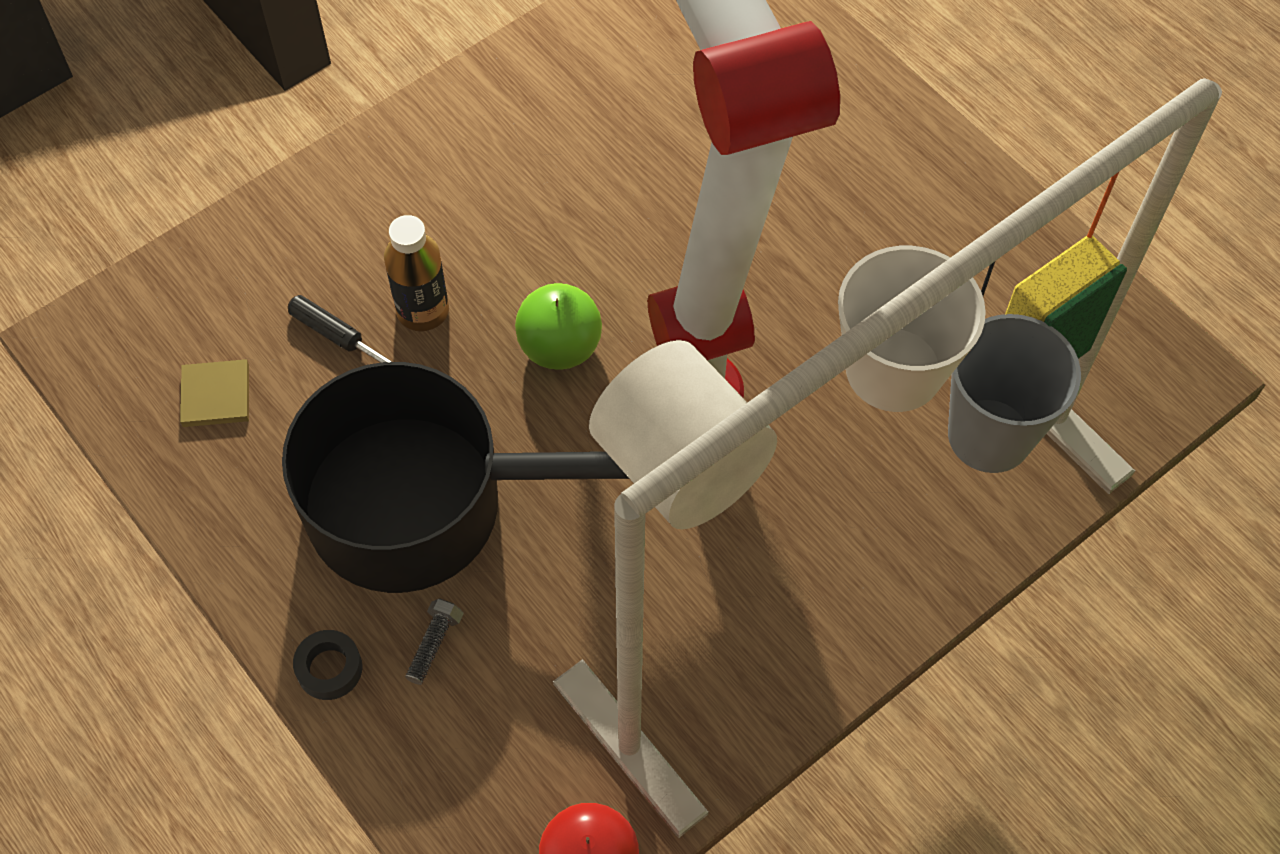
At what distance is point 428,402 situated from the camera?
1.472m

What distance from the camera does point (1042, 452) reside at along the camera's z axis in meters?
1.497

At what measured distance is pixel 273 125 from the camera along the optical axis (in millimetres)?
2831

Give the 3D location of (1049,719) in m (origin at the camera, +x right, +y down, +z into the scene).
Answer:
(0.562, 0.402, 2.365)

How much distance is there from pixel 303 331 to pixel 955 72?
166.0 cm

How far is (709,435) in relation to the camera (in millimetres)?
982

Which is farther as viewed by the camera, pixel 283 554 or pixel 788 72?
pixel 283 554

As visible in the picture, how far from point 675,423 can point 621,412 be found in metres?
0.037

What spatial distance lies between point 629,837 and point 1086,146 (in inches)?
73.70

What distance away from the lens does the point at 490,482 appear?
4.564 ft

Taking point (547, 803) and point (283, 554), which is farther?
point (283, 554)

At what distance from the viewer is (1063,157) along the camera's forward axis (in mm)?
2811

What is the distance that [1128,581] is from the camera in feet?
8.075

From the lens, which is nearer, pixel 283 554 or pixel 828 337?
pixel 283 554

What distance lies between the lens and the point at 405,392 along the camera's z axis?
146.4 cm

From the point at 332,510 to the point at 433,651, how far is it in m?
0.162

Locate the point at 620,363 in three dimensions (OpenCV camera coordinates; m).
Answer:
(-0.017, -0.057, 1.536)
